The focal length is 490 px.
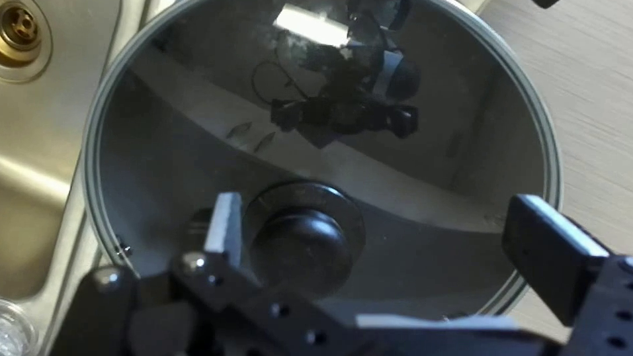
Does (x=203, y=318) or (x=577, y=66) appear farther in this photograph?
(x=577, y=66)

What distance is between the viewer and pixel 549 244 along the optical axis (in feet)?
0.47

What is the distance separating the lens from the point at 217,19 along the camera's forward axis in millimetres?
237

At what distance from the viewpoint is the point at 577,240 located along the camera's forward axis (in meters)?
0.13

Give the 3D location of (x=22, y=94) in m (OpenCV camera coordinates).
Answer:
(-0.334, -0.094, 0.525)

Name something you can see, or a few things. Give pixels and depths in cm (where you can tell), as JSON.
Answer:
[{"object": "glass lid", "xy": [317, 161]}, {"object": "steel sink", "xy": [80, 43], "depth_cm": 49.4}]

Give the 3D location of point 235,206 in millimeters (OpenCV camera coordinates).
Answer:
(-25, 9, 145)

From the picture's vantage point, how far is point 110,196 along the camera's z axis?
27.4cm

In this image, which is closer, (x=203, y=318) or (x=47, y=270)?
(x=203, y=318)

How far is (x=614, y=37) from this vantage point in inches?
12.36

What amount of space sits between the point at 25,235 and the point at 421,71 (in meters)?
0.46

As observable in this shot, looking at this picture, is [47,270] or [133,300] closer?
[133,300]

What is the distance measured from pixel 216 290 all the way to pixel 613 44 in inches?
12.40

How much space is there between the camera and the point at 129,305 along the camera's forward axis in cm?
9.8

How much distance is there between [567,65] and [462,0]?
0.14m

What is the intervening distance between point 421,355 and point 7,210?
0.56 m

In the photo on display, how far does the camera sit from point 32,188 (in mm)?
541

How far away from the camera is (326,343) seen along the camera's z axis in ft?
0.28
